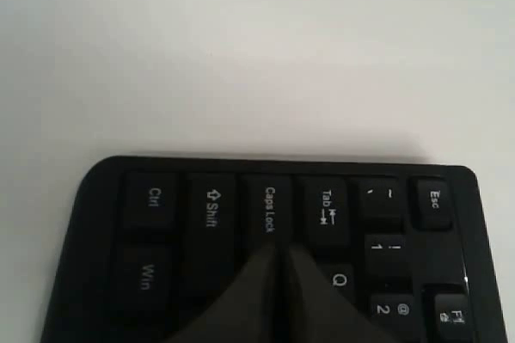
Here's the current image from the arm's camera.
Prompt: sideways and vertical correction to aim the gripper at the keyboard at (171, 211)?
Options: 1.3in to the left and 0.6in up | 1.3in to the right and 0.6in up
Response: 1.3in to the left and 0.6in up

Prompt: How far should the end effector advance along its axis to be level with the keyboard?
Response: 0.8in.

